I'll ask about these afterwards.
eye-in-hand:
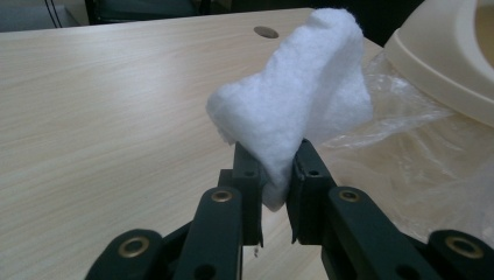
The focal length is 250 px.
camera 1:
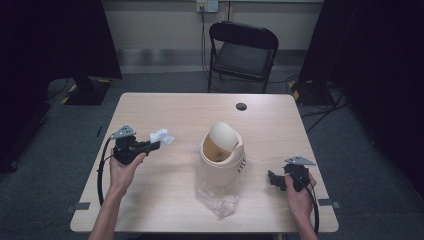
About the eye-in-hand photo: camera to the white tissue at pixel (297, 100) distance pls 8.9 centimetres.
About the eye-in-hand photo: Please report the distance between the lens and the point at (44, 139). 21.7 centimetres.
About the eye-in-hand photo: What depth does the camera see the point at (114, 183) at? 20.5 centimetres.
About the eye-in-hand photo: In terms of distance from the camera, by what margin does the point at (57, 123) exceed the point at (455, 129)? 6.5 centimetres.
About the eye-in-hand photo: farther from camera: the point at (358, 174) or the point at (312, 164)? The point at (358, 174).
